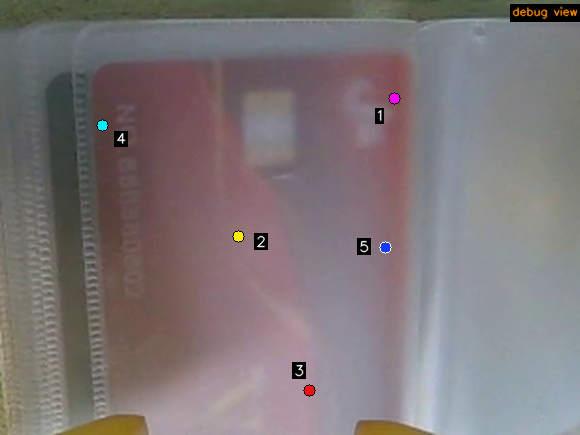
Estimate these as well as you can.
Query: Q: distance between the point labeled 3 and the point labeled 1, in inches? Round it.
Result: 2
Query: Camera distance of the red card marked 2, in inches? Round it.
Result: 4
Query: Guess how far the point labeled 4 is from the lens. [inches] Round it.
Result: 4
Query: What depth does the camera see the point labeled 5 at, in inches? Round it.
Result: 5
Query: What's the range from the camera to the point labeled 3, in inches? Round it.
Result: 5
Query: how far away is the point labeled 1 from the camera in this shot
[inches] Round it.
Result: 5
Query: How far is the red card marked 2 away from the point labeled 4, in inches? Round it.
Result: 1
